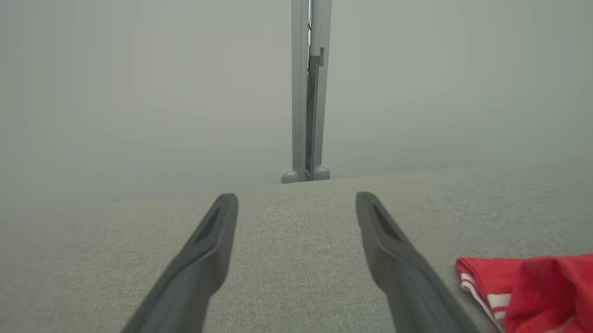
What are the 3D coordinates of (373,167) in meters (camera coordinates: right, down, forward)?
(0.192, 0.004, 0.738)

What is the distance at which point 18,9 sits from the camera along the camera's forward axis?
481 millimetres

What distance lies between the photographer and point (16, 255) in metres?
0.272

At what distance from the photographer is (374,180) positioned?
40.2cm

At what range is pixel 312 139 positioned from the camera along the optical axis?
2.251 feet

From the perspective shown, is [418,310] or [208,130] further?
[208,130]

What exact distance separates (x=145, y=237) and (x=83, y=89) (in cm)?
41.5

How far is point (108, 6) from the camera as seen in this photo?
502 mm

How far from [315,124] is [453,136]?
347 mm

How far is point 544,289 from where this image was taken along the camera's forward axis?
0.178m

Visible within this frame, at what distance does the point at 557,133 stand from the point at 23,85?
119.9 cm

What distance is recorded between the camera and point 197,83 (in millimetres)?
579

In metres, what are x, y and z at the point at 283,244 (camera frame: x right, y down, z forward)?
(-0.012, 0.073, 0.273)

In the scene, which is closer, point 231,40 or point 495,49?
point 231,40

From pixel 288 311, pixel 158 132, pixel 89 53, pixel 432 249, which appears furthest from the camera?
pixel 158 132

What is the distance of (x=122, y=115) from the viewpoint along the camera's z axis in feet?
1.908

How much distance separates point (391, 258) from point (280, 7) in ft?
1.847

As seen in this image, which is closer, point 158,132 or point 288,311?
point 288,311

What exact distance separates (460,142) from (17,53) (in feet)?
3.045

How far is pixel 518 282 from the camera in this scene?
19.0 cm

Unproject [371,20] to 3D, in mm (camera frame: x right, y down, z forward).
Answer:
(147, -285, 585)

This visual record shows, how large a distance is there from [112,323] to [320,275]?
15.4 cm

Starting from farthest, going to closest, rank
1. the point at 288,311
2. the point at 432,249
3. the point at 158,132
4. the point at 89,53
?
the point at 158,132 > the point at 89,53 > the point at 432,249 > the point at 288,311
